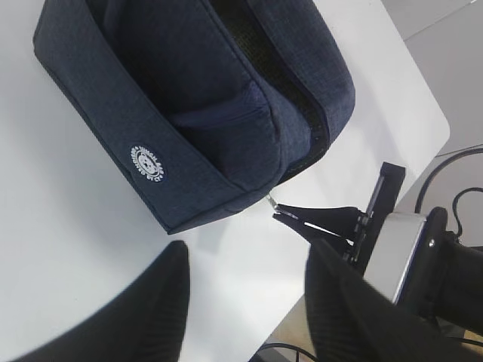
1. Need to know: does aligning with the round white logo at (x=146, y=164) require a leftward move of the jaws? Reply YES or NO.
YES
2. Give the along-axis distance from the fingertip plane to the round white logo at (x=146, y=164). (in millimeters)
Something like 190 mm.
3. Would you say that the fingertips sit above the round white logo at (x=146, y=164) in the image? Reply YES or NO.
NO.
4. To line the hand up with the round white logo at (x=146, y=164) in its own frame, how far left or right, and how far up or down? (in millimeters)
Go 83 mm left and 32 mm down.
